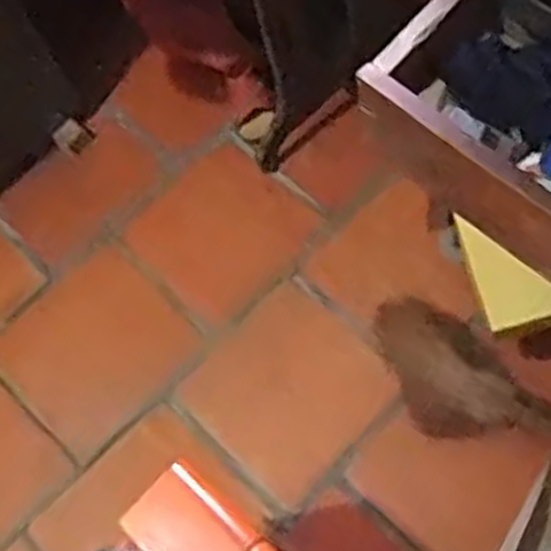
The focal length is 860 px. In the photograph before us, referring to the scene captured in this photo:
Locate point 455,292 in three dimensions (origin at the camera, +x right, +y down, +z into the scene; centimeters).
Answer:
(31.4, 3.0, 148.0)

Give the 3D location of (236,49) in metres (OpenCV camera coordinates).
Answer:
(-0.070, -0.418, 1.601)

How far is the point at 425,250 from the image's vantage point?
1.51 meters

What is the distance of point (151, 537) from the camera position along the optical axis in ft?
2.84

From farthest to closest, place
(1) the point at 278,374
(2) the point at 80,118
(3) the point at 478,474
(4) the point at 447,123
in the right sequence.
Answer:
(2) the point at 80,118, (1) the point at 278,374, (3) the point at 478,474, (4) the point at 447,123

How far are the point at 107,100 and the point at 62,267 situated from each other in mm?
333

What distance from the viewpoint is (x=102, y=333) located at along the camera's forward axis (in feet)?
5.18

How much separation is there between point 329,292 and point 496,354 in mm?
315

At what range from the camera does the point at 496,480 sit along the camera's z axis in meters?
1.33

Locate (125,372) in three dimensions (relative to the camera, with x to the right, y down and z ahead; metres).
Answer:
(-0.256, 0.168, 1.546)

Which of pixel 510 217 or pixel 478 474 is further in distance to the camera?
pixel 478 474

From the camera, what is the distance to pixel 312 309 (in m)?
1.50

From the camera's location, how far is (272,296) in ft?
5.07

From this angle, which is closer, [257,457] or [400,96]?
[400,96]

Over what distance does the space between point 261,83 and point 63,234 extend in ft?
1.52

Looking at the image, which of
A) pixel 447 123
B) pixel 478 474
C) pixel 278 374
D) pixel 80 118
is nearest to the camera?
pixel 447 123

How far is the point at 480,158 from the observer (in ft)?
2.40

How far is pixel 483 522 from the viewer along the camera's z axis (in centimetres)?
132.0

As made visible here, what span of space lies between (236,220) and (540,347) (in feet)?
1.96

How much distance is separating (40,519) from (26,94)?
2.463ft

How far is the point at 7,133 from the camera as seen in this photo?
1655 mm

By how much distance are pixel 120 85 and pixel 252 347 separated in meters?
0.59

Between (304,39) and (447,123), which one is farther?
(304,39)
